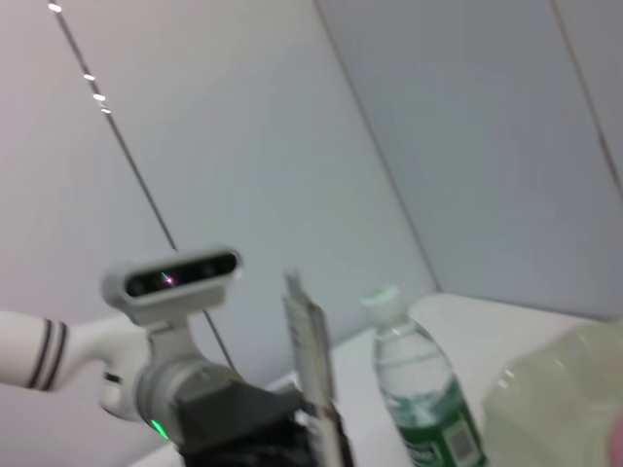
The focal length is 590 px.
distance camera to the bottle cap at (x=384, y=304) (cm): 44
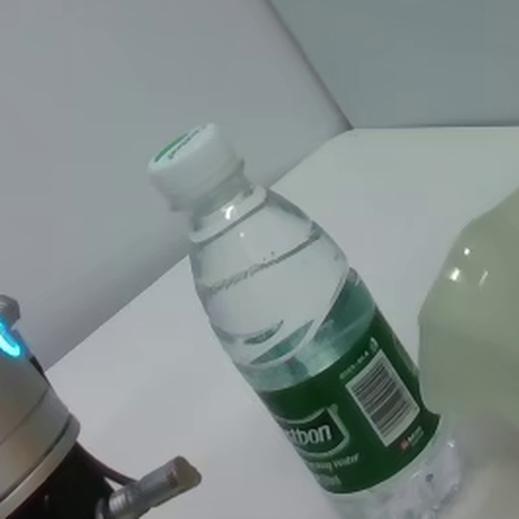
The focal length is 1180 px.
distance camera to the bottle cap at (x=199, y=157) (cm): 43
